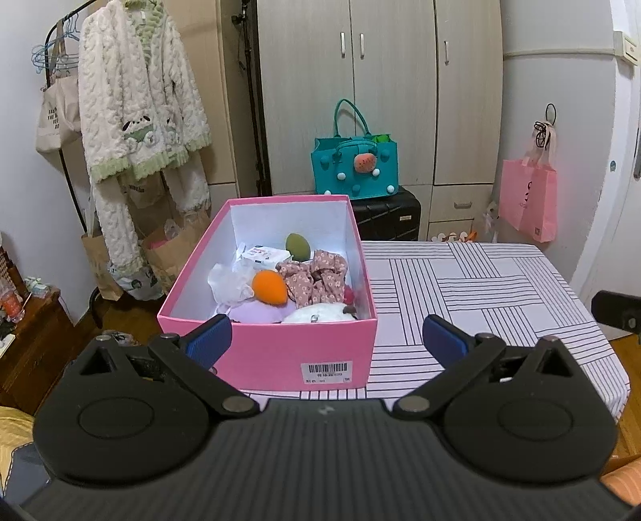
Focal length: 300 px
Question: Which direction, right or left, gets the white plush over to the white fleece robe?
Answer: left

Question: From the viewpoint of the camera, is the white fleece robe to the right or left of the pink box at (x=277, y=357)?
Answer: left

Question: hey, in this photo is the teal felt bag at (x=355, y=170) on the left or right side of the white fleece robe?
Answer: right

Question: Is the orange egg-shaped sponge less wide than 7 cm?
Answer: yep

